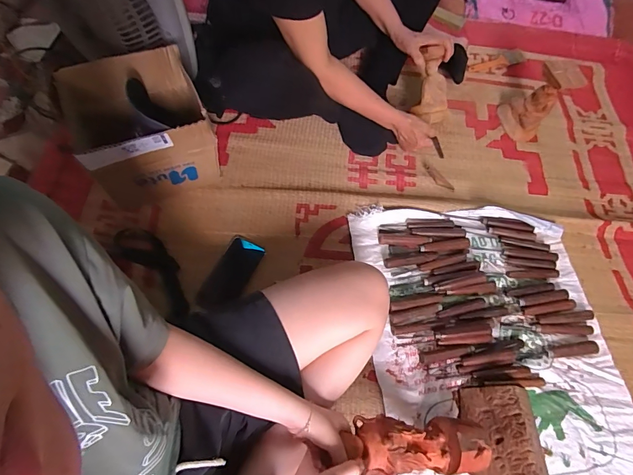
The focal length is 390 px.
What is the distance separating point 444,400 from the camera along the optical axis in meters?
0.71

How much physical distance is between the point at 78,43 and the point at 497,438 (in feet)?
3.83

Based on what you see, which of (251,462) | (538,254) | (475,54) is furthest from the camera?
(475,54)

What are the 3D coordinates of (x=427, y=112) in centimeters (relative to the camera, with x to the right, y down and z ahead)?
(27.0, -30.3, 93.7)

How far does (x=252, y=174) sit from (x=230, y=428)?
54.8cm

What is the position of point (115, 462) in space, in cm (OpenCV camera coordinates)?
(-17.0, 19.0, 32.7)

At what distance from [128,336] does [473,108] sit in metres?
1.02

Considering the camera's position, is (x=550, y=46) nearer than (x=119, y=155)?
No

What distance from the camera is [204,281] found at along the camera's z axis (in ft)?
2.59

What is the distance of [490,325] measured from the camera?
75.1 centimetres

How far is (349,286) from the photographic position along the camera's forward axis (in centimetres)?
61.9

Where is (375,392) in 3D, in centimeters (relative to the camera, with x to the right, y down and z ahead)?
(11.0, 28.7, 71.5)

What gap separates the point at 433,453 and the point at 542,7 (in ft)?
4.52

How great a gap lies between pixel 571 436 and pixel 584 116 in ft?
2.75

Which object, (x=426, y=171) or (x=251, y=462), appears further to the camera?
(x=426, y=171)

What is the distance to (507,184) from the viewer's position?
3.120 ft

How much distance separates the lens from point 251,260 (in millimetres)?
815

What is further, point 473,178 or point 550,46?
point 550,46

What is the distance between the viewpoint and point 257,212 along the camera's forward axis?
861 millimetres

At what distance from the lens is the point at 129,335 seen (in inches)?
14.64

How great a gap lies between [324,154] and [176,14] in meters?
0.42

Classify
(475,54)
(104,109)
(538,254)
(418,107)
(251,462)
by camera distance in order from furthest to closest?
(475,54), (418,107), (538,254), (104,109), (251,462)

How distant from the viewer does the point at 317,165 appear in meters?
0.93
